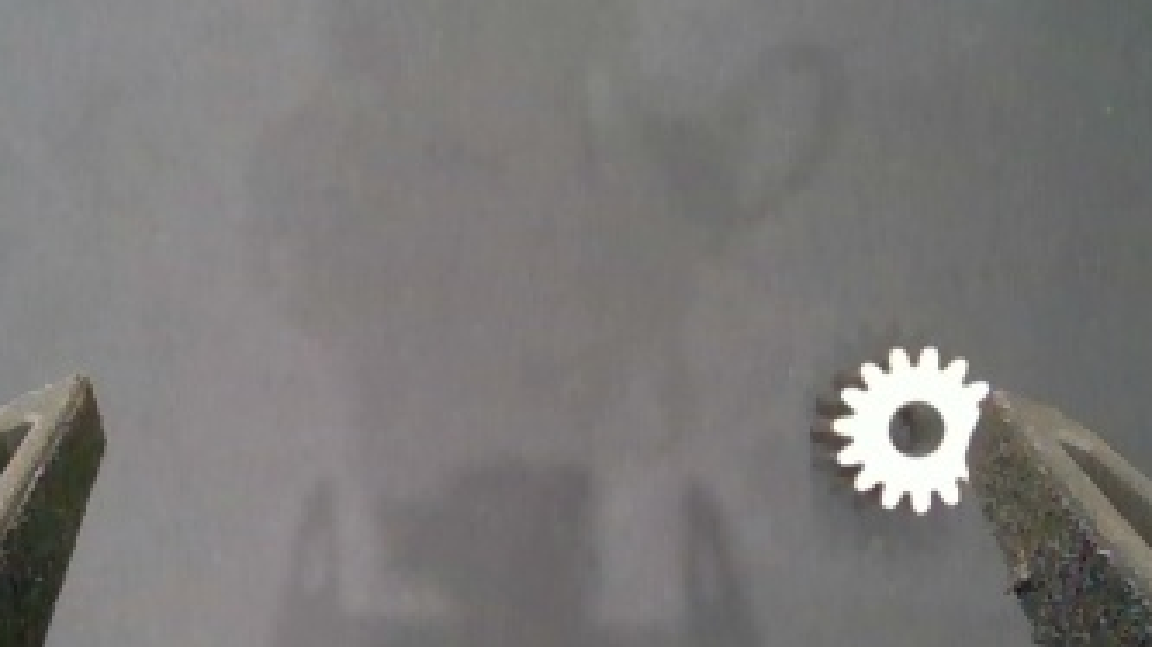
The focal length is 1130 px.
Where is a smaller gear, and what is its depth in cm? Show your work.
Pixel: (921, 389)
Endpoints: (886, 507), (925, 349)
Size in pixels = √((925 − 886)² + (507 − 349)²) = 163 px
Physical size ≈ 4.2 cm
Depth = focal length × physical size / size in pixels = 1130 × 4.2 / 163 = 29.1 cm
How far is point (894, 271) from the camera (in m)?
0.311
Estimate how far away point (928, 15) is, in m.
0.311
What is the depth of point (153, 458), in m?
0.326
